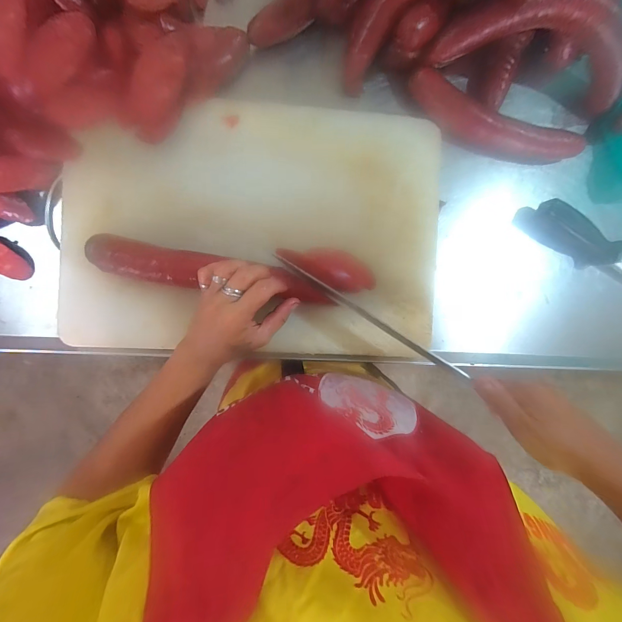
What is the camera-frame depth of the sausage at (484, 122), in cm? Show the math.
Edges: (408, 78), (577, 155)
Actual size across the view ≈ 23.6 cm
Size in the image = sqrt((577 - 408)^2 + (155 - 78)^2) = 186 px
Focal length ≈ 300 px
Depth = focal length * actual size / size in the image = 300 * 23.6 / 186 = 38.1 cm
